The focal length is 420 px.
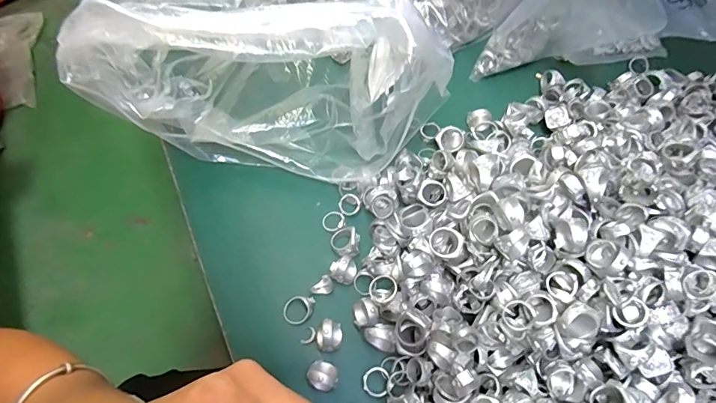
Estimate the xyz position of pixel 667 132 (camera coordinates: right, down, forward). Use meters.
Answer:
(0.288, -0.064, 0.390)

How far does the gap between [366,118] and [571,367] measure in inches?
9.65

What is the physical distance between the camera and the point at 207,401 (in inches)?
6.17

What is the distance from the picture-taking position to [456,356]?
312 millimetres

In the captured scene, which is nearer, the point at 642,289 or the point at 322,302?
the point at 642,289

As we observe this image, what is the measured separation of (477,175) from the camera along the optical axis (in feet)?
1.194

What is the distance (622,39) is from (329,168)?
390 mm

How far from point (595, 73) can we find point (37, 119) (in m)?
1.423

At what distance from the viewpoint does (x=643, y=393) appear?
0.292 metres

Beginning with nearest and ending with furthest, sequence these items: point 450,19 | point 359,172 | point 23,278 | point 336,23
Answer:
point 336,23 → point 359,172 → point 450,19 → point 23,278

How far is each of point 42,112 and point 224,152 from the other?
46.18 inches

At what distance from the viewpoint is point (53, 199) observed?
3.821ft

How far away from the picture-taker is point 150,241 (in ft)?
3.673

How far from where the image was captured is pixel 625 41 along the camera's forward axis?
1.643ft

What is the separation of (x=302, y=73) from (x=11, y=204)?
3.692ft

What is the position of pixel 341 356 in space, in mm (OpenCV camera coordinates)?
(-14, 132, 356)

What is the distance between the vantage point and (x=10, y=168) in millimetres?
1168

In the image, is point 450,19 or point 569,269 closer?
point 569,269

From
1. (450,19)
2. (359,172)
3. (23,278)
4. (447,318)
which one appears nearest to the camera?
(447,318)

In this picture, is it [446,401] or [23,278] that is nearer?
[446,401]

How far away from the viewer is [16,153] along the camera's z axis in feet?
3.885

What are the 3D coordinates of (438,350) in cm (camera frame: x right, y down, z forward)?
(6.0, 11.2, 31.4)

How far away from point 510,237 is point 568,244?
0.042 m
